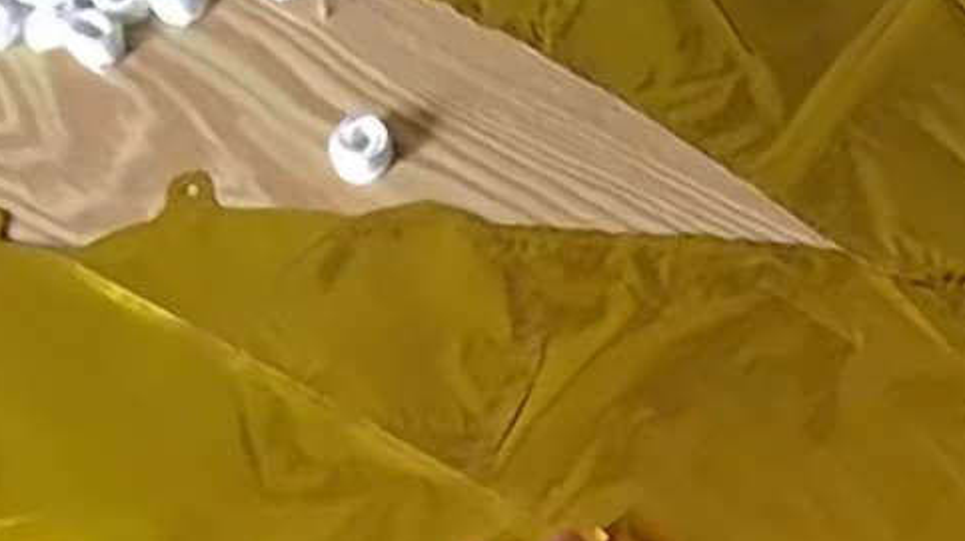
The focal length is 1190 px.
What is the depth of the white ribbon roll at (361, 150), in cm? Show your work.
Edges: (361, 113), (361, 187)
Real size ≈ 2.5 cm
Apparent size = 187 - 113 = 74 px
Depth = focal length × real size / apparent size = 1190 × 2.5 / 74 = 40.2 cm
